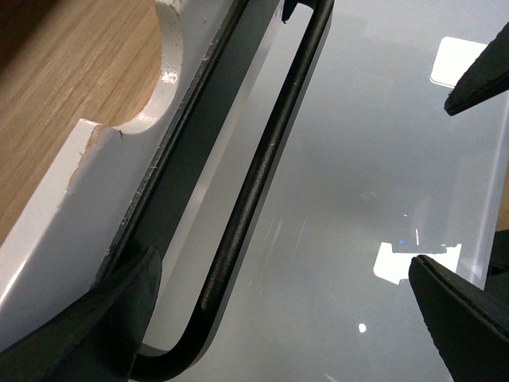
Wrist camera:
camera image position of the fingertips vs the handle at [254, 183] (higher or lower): lower
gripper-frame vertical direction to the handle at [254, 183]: up
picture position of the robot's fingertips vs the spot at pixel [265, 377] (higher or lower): higher
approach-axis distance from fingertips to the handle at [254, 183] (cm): 1.2
